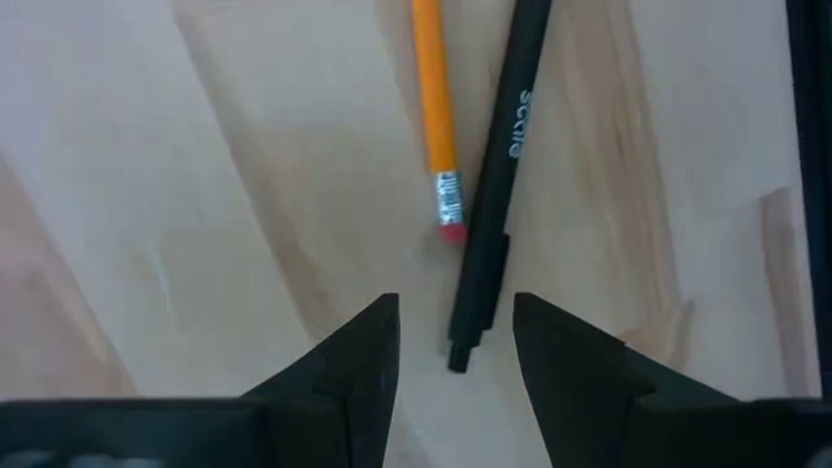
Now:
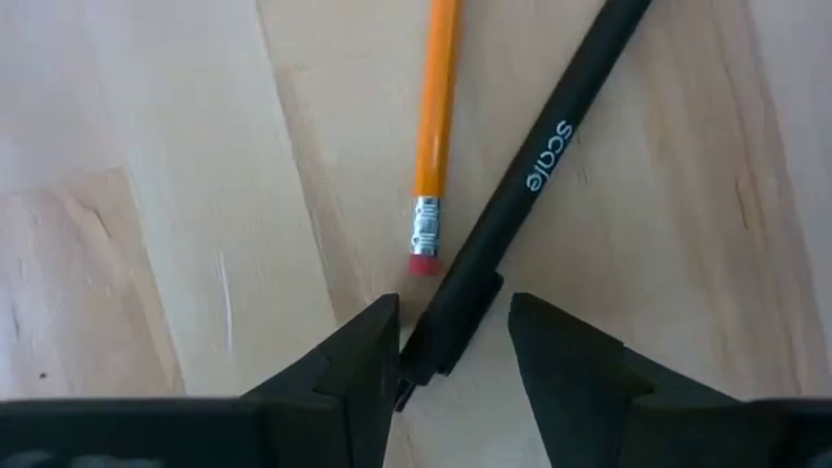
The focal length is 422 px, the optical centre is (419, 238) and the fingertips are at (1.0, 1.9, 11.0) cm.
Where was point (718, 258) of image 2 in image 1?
[603, 184]
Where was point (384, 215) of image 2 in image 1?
[323, 169]
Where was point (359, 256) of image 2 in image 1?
[300, 208]
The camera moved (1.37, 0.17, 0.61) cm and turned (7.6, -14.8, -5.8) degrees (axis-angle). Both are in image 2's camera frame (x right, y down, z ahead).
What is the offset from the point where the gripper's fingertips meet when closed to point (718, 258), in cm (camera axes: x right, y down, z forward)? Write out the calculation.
Match in image 1: (603, 184)
Lens distortion: small
Without the rotation = (603, 184) rotated by (-7.6, 14.8, 5.8) degrees = (754, 264)
Parallax in x = 754 - 718 = 36 px
Pixels from centre = 754 - 419 = 335 px
Depth = (focal length * move right - pixels from centre * move ahead) / parallax = (422 * 1.37 - 335 * 0.61) / 36 = (578.14 - 204.35) / 36 = 373.79 / 36 = 10.4 cm
Right of the camera = (x - centre x) * depth / focal length = (718 - 419) * 10.4 / 422 = 7.4 cm
Down from the camera = (y - centre y) * depth / focal length = (258 - 238) * 10.4 / 422 = 0.5 cm
From the fingertips = (right, down, depth) - fingertips = (7.4, 0.5, 10.4) - (1.0, 1.9, 11.0) = (6.4, -1.4, -0.6) cm
Is that point where the fingertips would close? no
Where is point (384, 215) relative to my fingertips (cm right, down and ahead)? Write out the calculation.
Match in image 1: (323, 169)
Lens distortion: small
Without the rotation = (323, 169) rotated by (-7.6, 14.8, 5.8) degrees = (438, 223)
Parallax in x = 438 - 384 = 54 px
Pixels from centre = 438 - 419 = 19 px
Depth = (focal length * move right - pixels from centre * move ahead) / parallax = (422 * 1.37 - 19 * 0.61) / 54 = (578.14 - 11.59) / 54 = 566.55 / 54 = 10.5 cm
Right of the camera = (x - centre x) * depth / focal length = (384 - 419) * 10.5 / 422 = -0.9 cm
Down from the camera = (y - centre y) * depth / focal length = (215 - 238) * 10.5 / 422 = -0.6 cm
From the fingertips = (right, down, depth) - fingertips = (-0.9, -0.6, 10.5) - (1.0, 1.9, 11.0) = (-1.9, -2.5, -0.5) cm
Is that point where the fingertips would close? no
